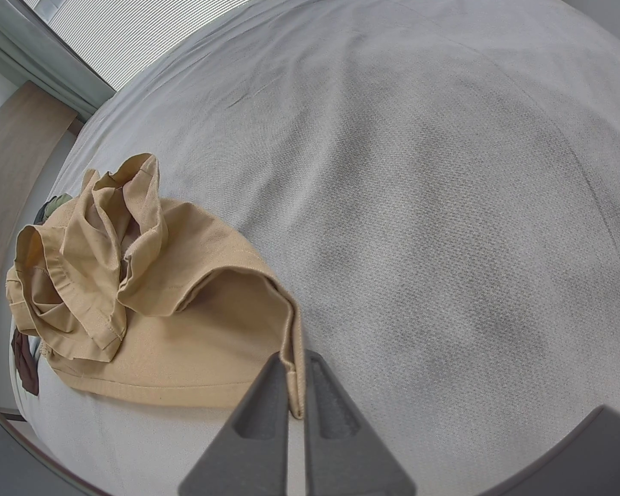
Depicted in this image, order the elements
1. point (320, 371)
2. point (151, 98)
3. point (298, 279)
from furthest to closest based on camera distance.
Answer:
1. point (151, 98)
2. point (298, 279)
3. point (320, 371)

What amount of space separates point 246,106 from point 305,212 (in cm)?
16.3

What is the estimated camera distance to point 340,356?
0.104m

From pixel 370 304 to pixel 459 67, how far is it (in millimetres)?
213

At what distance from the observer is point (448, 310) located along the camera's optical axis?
0.314ft

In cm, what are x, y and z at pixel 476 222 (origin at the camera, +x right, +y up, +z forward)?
(8.9, 1.3, 10.2)

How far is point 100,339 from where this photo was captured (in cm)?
13.8

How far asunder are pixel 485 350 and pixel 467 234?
57mm

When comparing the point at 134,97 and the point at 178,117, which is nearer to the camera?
the point at 178,117

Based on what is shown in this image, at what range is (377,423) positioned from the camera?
0.088 metres

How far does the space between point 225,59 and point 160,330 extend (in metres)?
0.426

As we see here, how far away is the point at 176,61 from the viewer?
450 millimetres

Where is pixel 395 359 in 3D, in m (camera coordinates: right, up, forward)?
(0.041, -0.052, 0.096)

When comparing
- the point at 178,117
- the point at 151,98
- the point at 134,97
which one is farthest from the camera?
the point at 134,97

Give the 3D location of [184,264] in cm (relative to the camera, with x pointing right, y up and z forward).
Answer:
(-8.1, -1.2, 13.0)

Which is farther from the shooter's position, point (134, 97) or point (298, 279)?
point (134, 97)

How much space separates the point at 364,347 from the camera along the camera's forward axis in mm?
102

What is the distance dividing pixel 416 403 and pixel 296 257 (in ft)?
0.321

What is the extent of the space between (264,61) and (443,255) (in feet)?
1.044

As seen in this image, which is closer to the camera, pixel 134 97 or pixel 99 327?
pixel 99 327

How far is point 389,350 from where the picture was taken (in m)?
0.098

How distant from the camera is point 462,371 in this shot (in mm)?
85

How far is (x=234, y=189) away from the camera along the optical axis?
0.553ft
